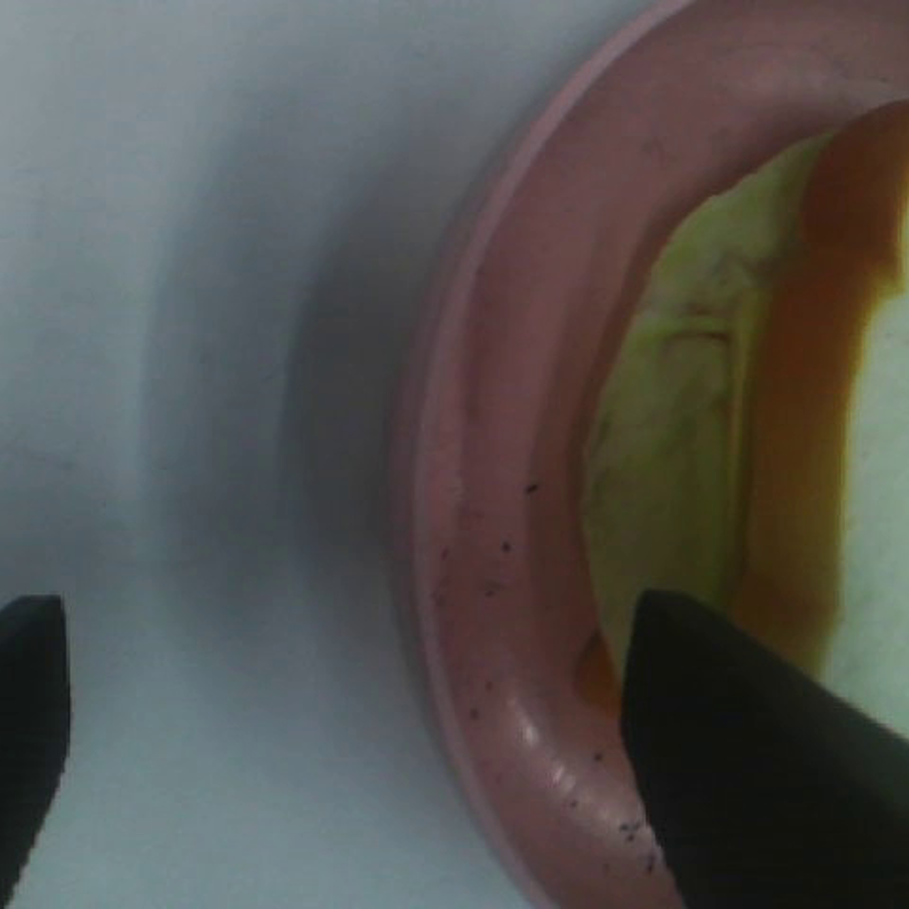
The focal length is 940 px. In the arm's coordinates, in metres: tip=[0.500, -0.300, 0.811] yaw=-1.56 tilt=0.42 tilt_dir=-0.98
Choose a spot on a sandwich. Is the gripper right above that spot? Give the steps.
Sandwich: at (803, 339)
Going straight down, the gripper lands at: (232, 546)
Error right in the image ≈ 0.085 m
Error up in the image ≈ 0.040 m
Image right, in the arm's axes = (cos(yaw), sin(yaw)) = (cos(-1.56), sin(-1.56)) = (0.011, -1.000)
Image up, in the arm's axes = (-sin(yaw), cos(yaw)) = (1.000, 0.011)
Move = error right * image right + error up * image up = 0.085 * (0.011, -1.000) + 0.040 * (1.000, 0.011) = (0.041, -0.085) m
Target = tip + move = (0.500, -0.300) + (0.041, -0.085) = (0.541, -0.385) m
Length of the move = sqrt(0.041^2 + (-0.085)^2) = 0.094 m
Lined up (within 0.02 m)? 0.094 >= 0.02, so no
